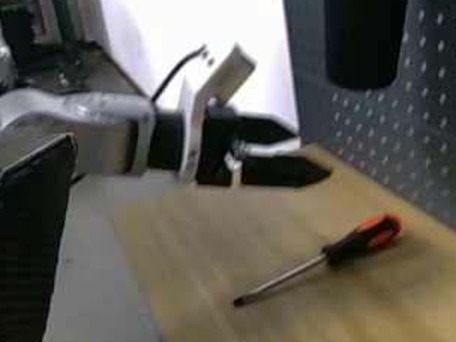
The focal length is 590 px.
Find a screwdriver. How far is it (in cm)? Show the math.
Pixel: (378, 231)
Edges: (234, 305), (399, 223)
Size in the image = √((399 − 234)² + (305 − 223)²) = 184 px
Real size ≈ 17.9 cm
Depth = focal length × real size ÷ size in the image = 590 × 17.9 ÷ 184 = 57.4 cm
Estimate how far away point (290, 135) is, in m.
0.50
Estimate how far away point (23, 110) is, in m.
0.39
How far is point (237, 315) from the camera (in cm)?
51.4
